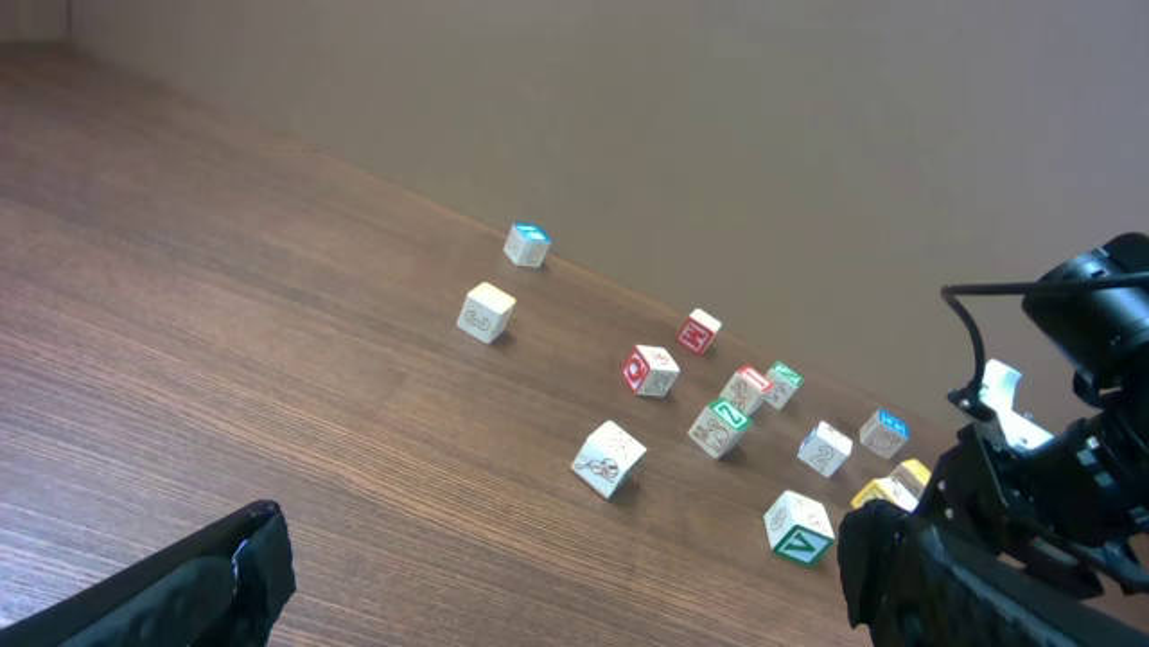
In a re-render with exponential distance fog, which would show stronger contrast, the numbered cube at (613, 452) or the green-marked cube at (783, 376)? the numbered cube
If the two objects were actually the same size, which would look bigger in the image, the numbered cube at (613, 452) or the green-marked cube at (783, 376)? the numbered cube
Turning the image 90 degrees counterclockwise, in which half would the green-marked cube at (783, 376) land, bottom or top? top
